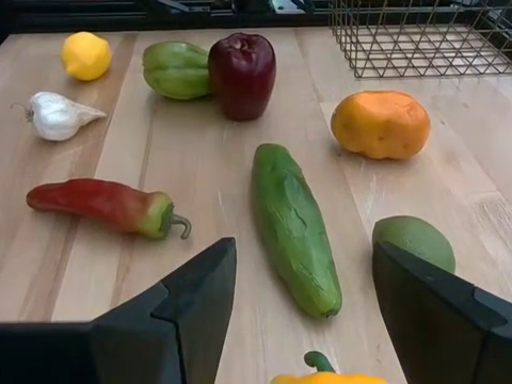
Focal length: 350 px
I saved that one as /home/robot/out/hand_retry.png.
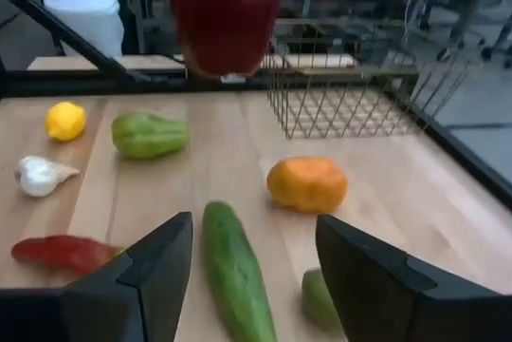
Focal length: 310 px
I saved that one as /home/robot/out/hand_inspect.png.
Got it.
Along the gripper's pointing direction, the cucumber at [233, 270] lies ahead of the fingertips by 0.123 metres.
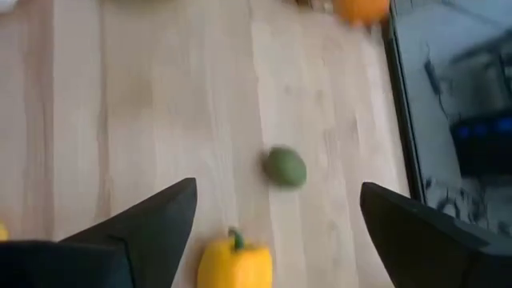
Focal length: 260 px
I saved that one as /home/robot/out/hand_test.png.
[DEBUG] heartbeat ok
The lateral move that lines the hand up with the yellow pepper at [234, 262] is 0.033 metres to the left.
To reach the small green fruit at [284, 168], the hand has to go right.
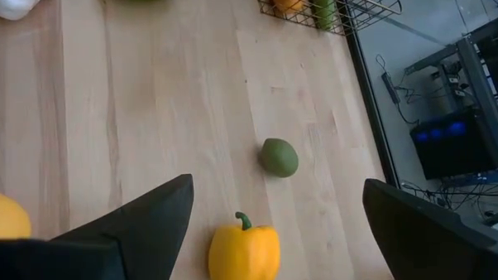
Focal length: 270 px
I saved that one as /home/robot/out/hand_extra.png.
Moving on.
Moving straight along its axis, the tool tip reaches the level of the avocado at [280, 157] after 0.241 metres.
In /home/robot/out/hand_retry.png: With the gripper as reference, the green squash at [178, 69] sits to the left.
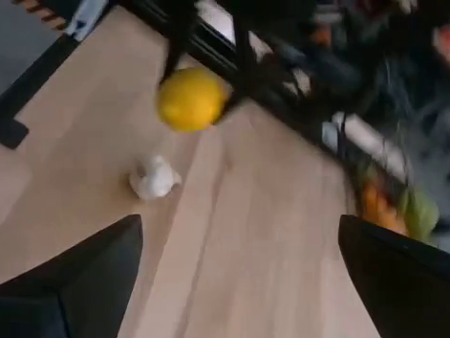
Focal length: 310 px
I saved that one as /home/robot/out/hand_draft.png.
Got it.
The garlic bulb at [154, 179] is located 0.202 metres from the end effector's fingertips.
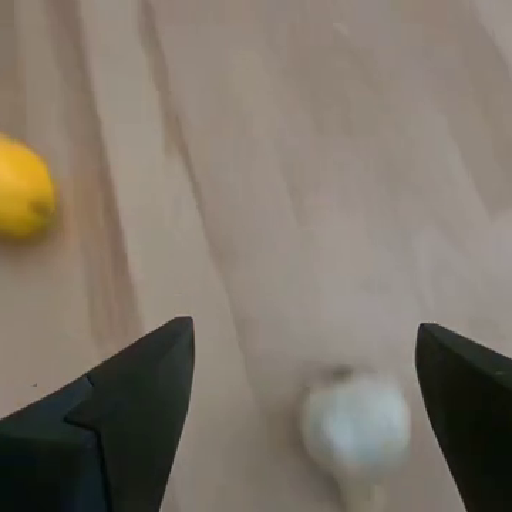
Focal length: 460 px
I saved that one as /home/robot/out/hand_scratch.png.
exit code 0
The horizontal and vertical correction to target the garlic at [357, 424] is 0.022 metres to the right and 0.063 metres down.
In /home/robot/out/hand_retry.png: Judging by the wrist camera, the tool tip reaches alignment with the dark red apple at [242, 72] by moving up.
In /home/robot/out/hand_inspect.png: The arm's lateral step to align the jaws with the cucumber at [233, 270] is 0.007 metres to the left.
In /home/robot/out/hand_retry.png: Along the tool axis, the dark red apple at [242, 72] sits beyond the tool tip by 0.253 metres.
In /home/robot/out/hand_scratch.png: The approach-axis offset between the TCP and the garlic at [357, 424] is 0.044 metres.
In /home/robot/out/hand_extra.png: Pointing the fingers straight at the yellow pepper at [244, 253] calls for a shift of 0.024 metres to the left and 0.148 metres down.
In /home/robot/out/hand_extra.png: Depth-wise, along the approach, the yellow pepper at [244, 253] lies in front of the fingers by 0.119 metres.
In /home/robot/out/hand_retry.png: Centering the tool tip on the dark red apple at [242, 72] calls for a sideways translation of 0.044 metres to the left.
